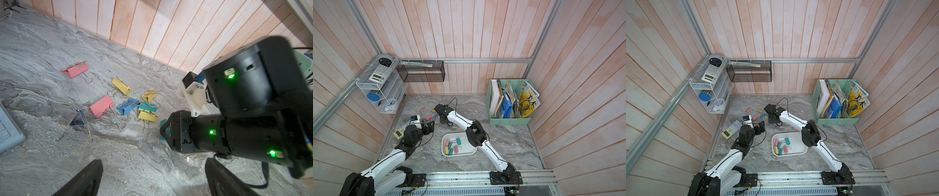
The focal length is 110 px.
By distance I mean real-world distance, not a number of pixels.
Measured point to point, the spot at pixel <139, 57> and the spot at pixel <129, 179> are 37 cm apart.
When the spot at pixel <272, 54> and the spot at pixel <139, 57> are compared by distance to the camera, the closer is the spot at pixel <272, 54>.
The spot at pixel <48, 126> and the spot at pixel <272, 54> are 30 cm apart.
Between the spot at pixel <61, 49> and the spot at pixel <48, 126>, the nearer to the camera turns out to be the spot at pixel <48, 126>.
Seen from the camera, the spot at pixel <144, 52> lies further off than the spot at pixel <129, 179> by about 30 cm.
